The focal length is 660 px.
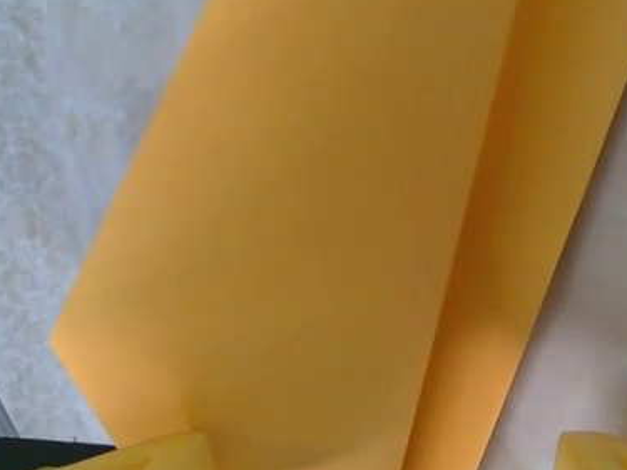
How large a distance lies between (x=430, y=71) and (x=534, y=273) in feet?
0.113

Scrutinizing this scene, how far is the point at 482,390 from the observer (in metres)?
0.108

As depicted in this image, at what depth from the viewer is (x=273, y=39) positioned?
0.299ft

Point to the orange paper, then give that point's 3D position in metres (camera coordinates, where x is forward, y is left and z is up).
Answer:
[350, 141], at (0.090, -0.005, 0.013)

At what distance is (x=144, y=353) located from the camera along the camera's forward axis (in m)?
0.101

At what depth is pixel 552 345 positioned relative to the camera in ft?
0.328

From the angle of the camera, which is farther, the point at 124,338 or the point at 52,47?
the point at 52,47

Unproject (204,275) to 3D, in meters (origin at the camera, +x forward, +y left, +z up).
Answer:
(0.096, 0.015, -0.006)

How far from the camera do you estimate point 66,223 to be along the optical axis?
1.025 feet

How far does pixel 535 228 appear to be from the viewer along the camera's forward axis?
9.4 cm

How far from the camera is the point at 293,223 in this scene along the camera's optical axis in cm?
9.3

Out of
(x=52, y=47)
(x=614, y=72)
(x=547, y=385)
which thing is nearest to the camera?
(x=614, y=72)

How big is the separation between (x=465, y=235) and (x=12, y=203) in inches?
14.17

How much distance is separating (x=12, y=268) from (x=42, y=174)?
0.398 feet

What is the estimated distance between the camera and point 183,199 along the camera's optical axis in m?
0.096

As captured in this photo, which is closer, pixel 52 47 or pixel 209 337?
pixel 209 337

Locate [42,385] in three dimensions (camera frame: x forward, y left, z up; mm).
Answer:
(415, 162, -90)
